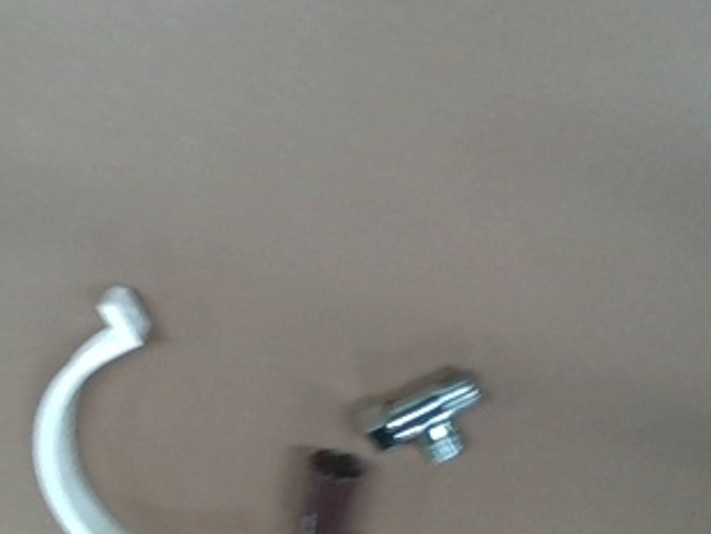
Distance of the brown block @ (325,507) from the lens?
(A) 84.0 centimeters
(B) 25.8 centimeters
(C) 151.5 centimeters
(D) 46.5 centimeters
D
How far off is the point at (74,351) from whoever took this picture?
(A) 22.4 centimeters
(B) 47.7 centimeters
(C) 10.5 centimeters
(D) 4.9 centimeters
B
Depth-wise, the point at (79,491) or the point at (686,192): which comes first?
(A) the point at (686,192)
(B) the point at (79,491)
A
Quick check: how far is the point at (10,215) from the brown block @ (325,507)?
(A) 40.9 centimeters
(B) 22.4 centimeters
B
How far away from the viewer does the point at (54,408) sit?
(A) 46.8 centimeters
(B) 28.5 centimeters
A
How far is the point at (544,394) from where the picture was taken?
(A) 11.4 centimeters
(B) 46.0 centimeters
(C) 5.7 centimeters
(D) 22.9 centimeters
B
